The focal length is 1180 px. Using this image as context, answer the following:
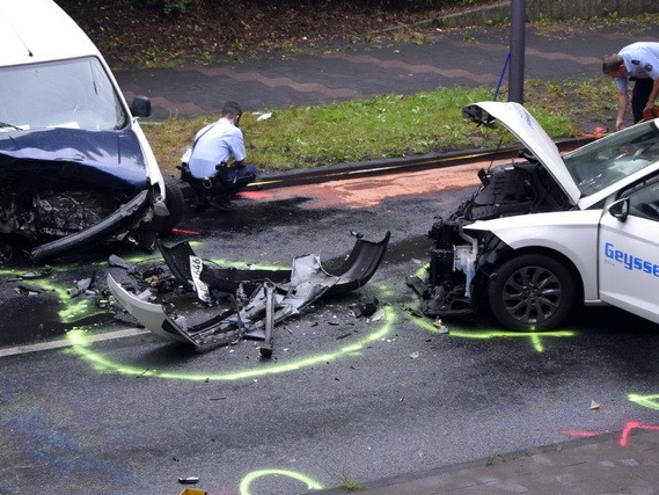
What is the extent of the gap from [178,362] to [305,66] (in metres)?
10.5

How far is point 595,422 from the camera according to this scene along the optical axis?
26.2 feet

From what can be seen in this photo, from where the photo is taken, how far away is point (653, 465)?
728cm

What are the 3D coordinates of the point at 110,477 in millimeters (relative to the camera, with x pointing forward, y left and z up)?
(7308, 1353, -1416)

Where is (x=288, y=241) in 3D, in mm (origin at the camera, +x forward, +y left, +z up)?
(11503, 397, 58)

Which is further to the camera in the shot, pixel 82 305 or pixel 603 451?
pixel 82 305

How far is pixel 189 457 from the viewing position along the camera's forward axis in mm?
7540

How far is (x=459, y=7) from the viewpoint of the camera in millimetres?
22521

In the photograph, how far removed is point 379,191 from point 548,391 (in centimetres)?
520

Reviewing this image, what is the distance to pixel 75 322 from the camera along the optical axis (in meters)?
9.62

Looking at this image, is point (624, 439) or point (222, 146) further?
point (222, 146)

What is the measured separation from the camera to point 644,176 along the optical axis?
29.7 feet

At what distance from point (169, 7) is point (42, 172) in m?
11.0

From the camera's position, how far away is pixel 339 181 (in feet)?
45.1

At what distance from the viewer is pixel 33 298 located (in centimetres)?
1014

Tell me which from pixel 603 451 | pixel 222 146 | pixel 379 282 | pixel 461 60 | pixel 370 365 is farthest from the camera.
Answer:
pixel 461 60

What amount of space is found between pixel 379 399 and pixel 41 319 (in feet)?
10.1

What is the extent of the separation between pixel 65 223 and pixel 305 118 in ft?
17.3

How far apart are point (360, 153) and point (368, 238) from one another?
2791 millimetres

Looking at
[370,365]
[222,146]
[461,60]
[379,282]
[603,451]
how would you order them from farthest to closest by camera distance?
[461,60] > [222,146] > [379,282] > [370,365] > [603,451]

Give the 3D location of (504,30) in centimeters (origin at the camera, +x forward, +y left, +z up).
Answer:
(2159, -323, 400)

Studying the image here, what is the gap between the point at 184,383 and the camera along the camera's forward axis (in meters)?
8.56

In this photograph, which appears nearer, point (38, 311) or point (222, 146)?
point (38, 311)
